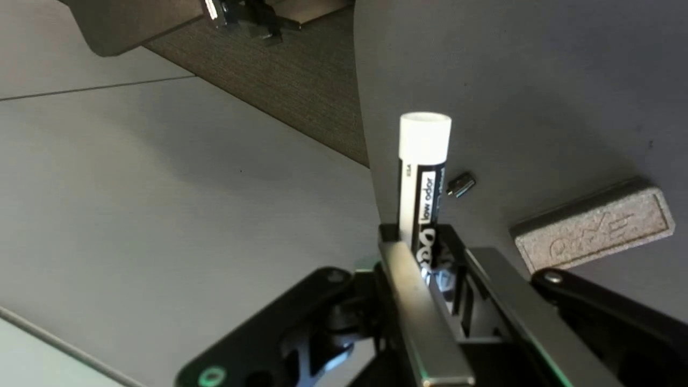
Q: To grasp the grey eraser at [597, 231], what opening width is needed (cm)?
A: 5.6 cm
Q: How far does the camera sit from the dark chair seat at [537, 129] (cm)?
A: 36.5 cm
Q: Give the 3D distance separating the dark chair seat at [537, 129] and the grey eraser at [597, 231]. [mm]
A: 109 mm
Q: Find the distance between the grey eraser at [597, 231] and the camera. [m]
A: 0.362 m
